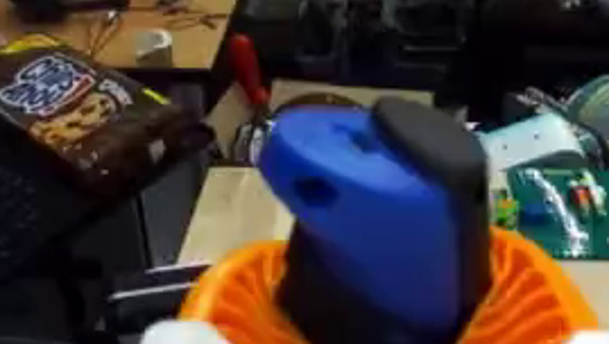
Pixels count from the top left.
Operator: i need the depth for pixel (229, 28)
[a] 1049 mm [b] 1557 mm [c] 706 mm
Robot: b
Operator: At what distance from the camera does pixel (517, 127) appear?
[a] 2140 mm [b] 1062 mm
Robot: b
Operator: Do you think pixel (483, 10) or pixel (392, 5) is closer to the camera?
[a] pixel (483, 10) [b] pixel (392, 5)
Robot: a
Operator: I'm wondering how far pixel (517, 127) is from pixel (560, 125).
[a] 307 mm [b] 56 mm [c] 174 mm [d] 99 mm
Robot: b
Operator: From this vantage point, how far off is pixel (515, 152)?
[a] 1608 mm [b] 3878 mm [c] 2497 mm [d] 1036 mm
Robot: d
